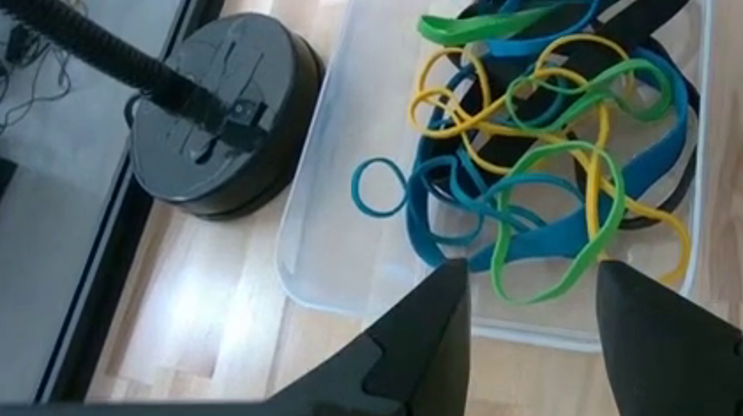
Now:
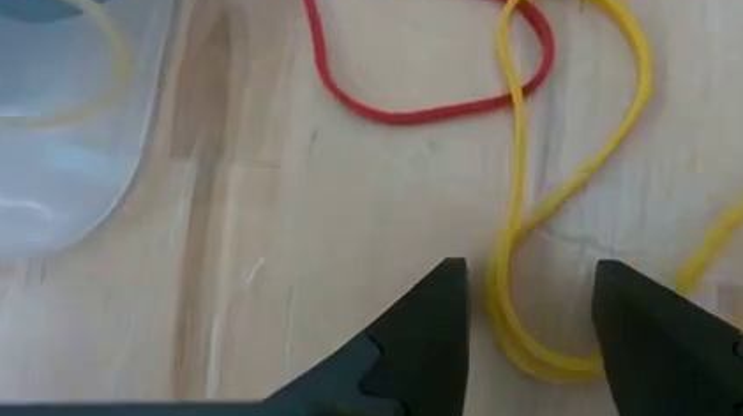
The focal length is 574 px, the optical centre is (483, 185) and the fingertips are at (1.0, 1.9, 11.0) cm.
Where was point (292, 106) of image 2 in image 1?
out of view
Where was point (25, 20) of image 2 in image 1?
[632, 230]
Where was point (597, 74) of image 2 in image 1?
out of view
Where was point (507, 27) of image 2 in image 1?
out of view
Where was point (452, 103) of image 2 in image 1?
out of view
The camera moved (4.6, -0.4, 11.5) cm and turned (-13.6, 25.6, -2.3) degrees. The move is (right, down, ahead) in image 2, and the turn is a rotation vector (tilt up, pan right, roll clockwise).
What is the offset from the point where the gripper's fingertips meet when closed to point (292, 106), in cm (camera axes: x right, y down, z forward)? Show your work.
Match in image 1: out of view, so can't triangulate
Estimated depth ≈ 11.5 cm
Right of the camera = (x - centre x) * depth / focal length = (292 - 483) * 11.5 / 574 = -3.8 cm
Down from the camera = (y - centre y) * depth / focal length = (106 - 185) * 11.5 / 574 = -1.6 cm
From the fingertips = (right, down, depth) - fingertips = (-3.8, -1.6, 11.5) - (1.0, 1.9, 11.0) = (-4.8, -3.5, 0.5) cm
Between the fingers? no
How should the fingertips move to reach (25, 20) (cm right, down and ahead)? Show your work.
Match in image 1: (632, 230)
Lens distortion: small
Without the rotation = (632, 230) rotated by (13.6, -25.6, 2.3) degrees = (371, 92)
Parallax in x = 371 - 25 = 346 px
Pixels from centre = 371 - 483 = -112 px
Depth = (focal length * move right - pixels from centre * move ahead) / parallax = (574 * 4.6 - (-112) * 11.5) / 346 = (2640.4 - (-1288)) / 346 = 3928.4 / 346 = 11.4 cm
Right of the camera = (x - centre x) * depth / focal length = (25 - 483) * 11.4 / 574 = -9.1 cm
Down from the camera = (y - centre y) * depth / focal length = (20 - 185) * 11.4 / 574 = -3.3 cm
From the fingertips = (right, down, depth) - fingertips = (-9.1, -3.3, 11.4) - (1.0, 1.9, 11.0) = (-10.1, -5.2, 0.4) cm
Between the fingers? no
